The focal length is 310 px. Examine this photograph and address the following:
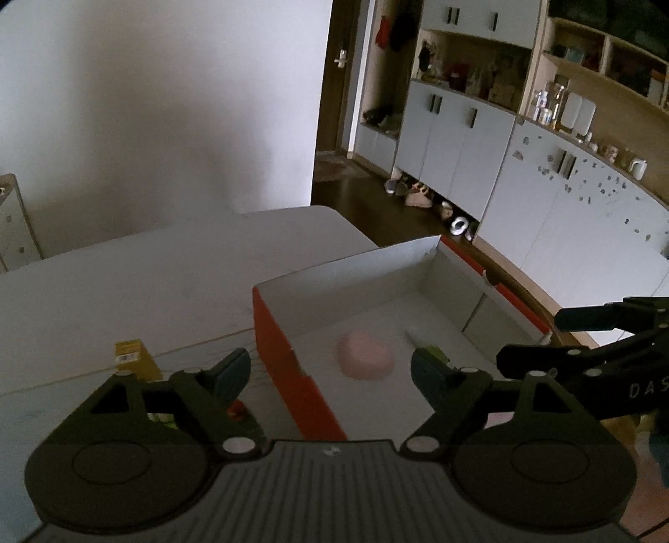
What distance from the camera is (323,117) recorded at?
2811mm

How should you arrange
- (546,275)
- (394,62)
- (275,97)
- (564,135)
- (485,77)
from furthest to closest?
(394,62) > (485,77) > (546,275) > (564,135) > (275,97)

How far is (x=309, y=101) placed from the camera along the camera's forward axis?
1136 mm

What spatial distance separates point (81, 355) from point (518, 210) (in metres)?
2.097

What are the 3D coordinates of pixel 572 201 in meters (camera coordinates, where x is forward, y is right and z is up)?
(1.322, 1.340, 0.436)

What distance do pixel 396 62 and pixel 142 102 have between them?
252.5 centimetres

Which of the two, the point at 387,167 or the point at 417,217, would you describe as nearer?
the point at 417,217

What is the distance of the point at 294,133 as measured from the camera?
1.210 m

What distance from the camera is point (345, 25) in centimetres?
223.0

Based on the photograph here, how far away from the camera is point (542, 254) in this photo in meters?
1.595

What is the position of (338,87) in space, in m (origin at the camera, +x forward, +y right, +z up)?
(2.661, 0.073, 1.886)

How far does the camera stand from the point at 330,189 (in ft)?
8.199

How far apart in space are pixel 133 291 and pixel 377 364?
1.233 ft

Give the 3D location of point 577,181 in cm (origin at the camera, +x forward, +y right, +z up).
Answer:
(125.8, 134.5, 53.9)

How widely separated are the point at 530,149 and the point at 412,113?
3.473ft

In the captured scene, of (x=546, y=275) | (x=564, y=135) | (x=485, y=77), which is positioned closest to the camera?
(x=564, y=135)

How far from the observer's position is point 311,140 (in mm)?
1269

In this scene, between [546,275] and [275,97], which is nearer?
[275,97]

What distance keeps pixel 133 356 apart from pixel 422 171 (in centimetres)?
243.9

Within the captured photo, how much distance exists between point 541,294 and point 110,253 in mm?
2106

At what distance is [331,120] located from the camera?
2.879 metres

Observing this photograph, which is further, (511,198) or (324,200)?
(324,200)

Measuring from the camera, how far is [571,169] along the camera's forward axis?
126.6cm
